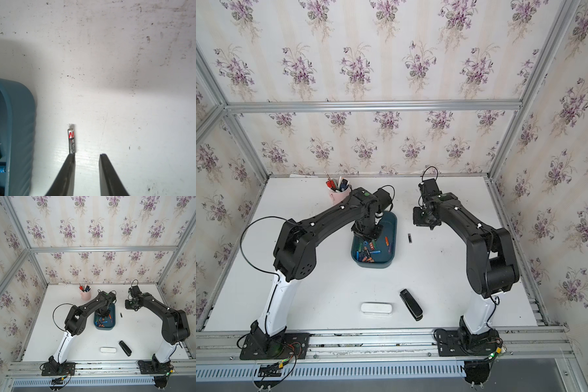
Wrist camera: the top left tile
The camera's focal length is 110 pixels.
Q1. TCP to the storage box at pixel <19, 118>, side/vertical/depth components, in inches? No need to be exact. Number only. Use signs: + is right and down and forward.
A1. [-3, 0, 2]

